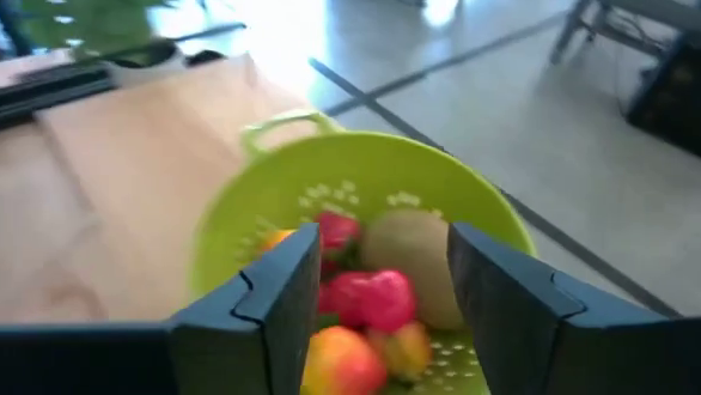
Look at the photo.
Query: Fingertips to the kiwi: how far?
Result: 76 mm
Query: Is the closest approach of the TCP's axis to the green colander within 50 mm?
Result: Yes
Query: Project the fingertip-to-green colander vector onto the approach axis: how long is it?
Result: 123 mm
